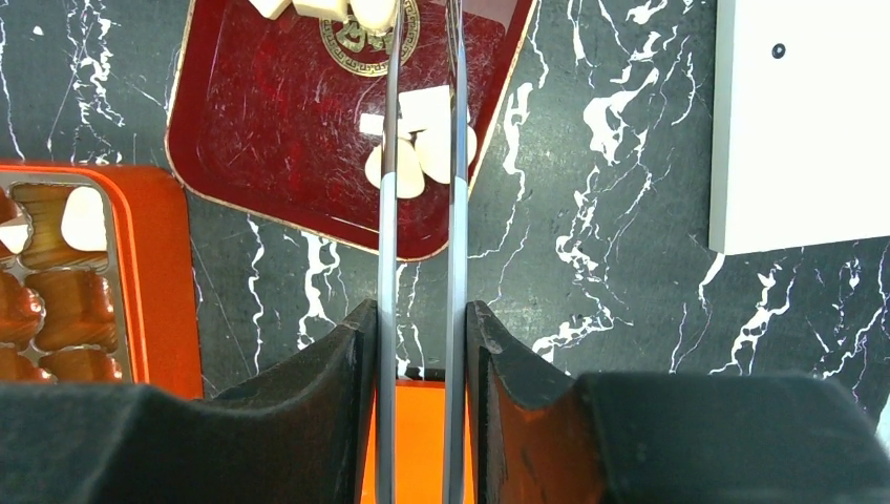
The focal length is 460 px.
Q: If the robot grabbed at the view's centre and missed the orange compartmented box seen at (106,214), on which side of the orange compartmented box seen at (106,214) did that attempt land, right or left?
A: right
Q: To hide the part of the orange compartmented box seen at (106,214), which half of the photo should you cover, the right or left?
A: left
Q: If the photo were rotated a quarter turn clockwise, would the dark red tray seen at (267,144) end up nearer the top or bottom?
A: top
